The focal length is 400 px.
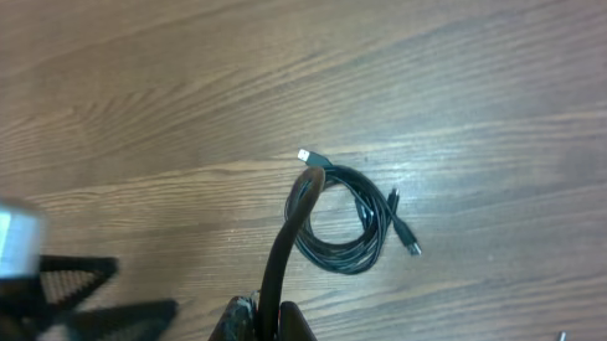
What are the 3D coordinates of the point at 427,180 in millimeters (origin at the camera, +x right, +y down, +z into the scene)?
(134, 11, 447)

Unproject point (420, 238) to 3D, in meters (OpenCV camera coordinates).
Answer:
(0.124, 0.074, 0.442)

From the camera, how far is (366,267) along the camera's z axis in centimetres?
44.8

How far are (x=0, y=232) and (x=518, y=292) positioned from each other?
444mm

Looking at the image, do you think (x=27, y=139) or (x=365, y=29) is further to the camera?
(x=27, y=139)

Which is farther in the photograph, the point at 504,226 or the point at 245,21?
the point at 245,21

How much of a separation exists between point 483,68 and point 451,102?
0.05m

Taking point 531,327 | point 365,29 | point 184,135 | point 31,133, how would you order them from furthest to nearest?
point 31,133 > point 184,135 > point 365,29 > point 531,327

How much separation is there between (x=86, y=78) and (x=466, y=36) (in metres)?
0.51

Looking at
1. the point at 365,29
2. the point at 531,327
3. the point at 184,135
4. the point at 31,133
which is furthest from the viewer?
the point at 31,133

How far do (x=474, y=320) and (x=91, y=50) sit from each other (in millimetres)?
606

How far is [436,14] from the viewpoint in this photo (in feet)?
1.53

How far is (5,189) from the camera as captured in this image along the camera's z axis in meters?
0.57

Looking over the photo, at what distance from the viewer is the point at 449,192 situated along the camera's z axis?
44.1 centimetres

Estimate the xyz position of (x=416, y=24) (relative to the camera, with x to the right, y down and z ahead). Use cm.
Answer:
(12.8, -16.7, 47.1)

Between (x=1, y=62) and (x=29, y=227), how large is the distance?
0.54 meters

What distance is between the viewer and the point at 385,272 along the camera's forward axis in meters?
0.45

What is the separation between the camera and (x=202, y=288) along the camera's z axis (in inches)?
19.20

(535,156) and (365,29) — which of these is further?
(365,29)

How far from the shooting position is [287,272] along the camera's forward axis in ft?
1.53

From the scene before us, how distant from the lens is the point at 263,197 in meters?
0.48

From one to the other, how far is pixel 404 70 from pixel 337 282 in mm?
252

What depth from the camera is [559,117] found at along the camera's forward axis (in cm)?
42.8
